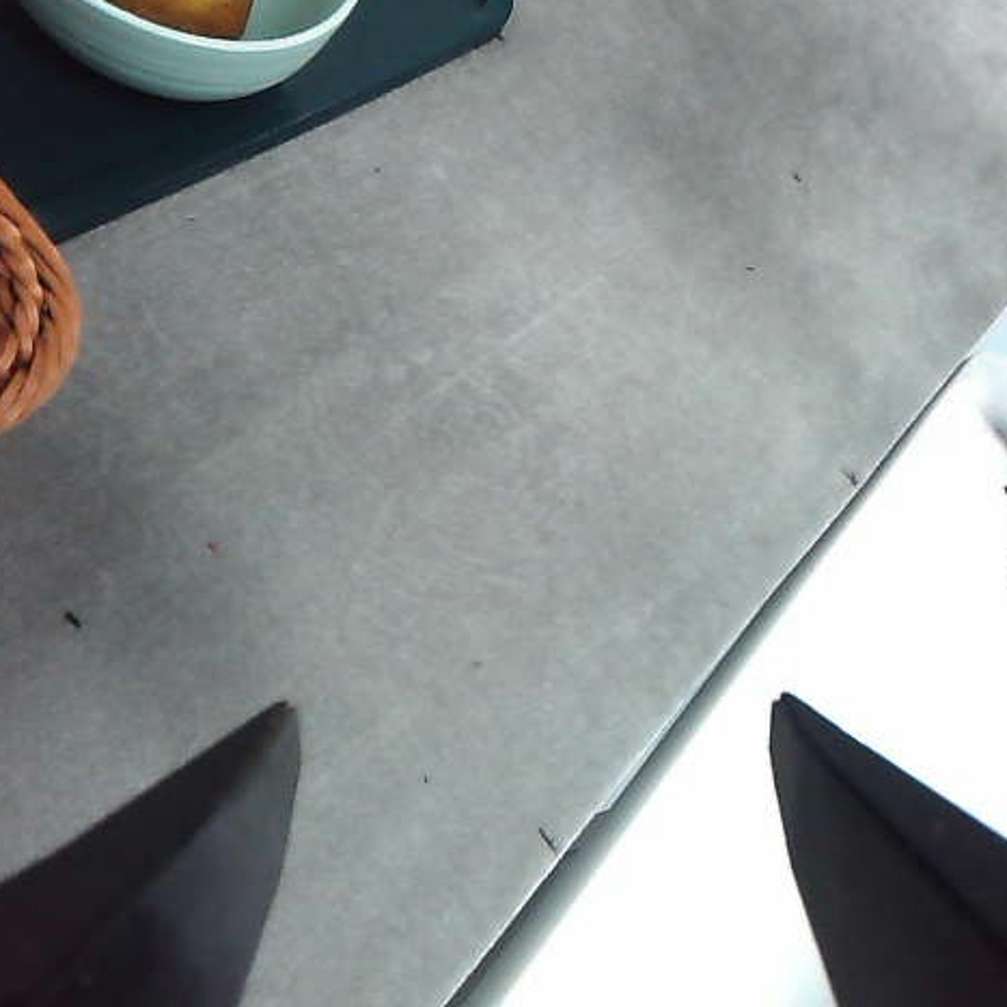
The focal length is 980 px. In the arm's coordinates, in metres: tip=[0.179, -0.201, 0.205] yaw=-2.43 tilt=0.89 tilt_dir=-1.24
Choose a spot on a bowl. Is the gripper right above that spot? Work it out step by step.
Bowl: pixel (298, 14)
Spot straight below the gripper: (267, 860)
Gap right in the image: about -0.030 m (measured in the arm's xy plane; from this camera angle, the point appears right of the landing spot)
Gap up in the image: about 0.266 m
Image right, in the arm's axes = (cos(yaw), sin(yaw)) = (cos(-2.43), sin(-2.43)) = (-0.757, -0.653)
Image up, in the arm's axes = (-sin(yaw), cos(yaw)) = (0.653, -0.757)
Move = gap right * image right + gap up * image up = -0.030 * (-0.757, -0.653) + 0.266 * (0.653, -0.757) = (0.196, -0.182) m
New position = tip + move = (0.179, -0.201) + (0.196, -0.182) = (0.375, -0.383) m
Length of the move = sqrt(0.196^2 + (-0.182)^2) = 0.267 m
Lined up (within 0.02 m)? 0.267 >= 0.02, so no
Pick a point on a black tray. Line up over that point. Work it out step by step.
Black tray: pixel (83, 145)
Spot straight below the gripper: (267, 860)
Gap right in the image: about -0.087 m
Gap up in the image: about 0.213 m
Image right, in the arm's axes = (cos(yaw), sin(yaw)) = (cos(-2.43), sin(-2.43)) = (-0.757, -0.653)
Image up, in the arm's axes = (-sin(yaw), cos(yaw)) = (0.653, -0.757)
Move = gap right * image right + gap up * image up = -0.087 * (-0.757, -0.653) + 0.213 * (0.653, -0.757) = (0.205, -0.104) m
New position = tip + move = (0.179, -0.201) + (0.205, -0.104) = (0.384, -0.305) m
Length of the move = sqrt(0.205^2 + (-0.104)^2) = 0.230 m
Lined up to begin with (within 0.02 m)? 0.230 >= 0.02, so no
